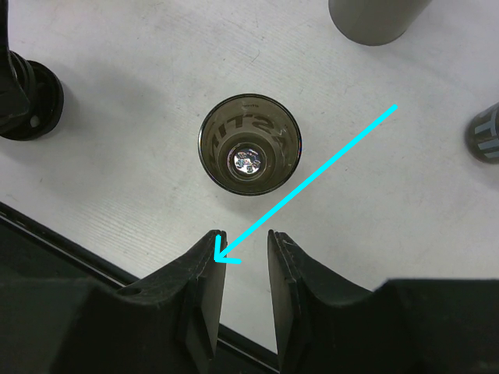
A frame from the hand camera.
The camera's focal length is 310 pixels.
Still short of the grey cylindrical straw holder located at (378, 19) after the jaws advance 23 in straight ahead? nope
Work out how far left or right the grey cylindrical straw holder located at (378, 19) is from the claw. 5.6 in right
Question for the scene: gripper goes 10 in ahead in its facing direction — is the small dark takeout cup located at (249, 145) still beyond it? nope
